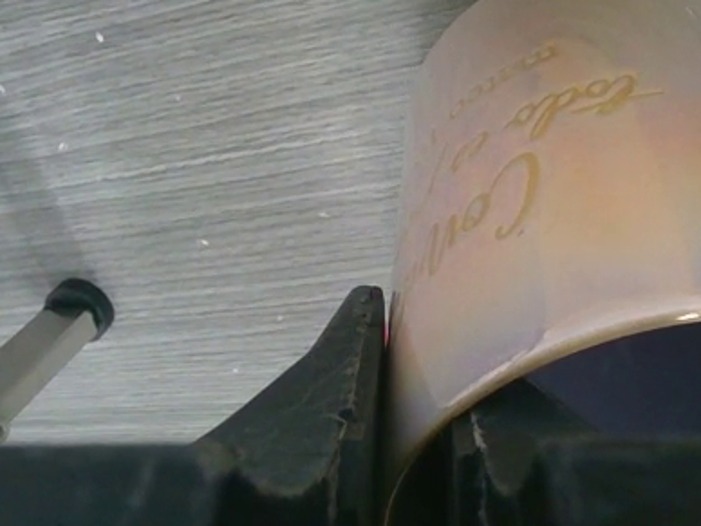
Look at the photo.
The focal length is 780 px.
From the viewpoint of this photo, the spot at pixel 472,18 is eighteen centimetres away.
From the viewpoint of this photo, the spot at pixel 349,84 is twenty-two centimetres away.
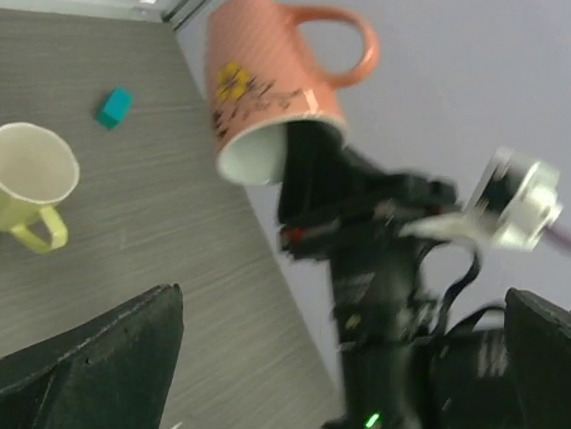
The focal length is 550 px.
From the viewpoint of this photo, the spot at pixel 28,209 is fifty-four centimetres away.
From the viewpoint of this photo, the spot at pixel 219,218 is eighty-three centimetres away.
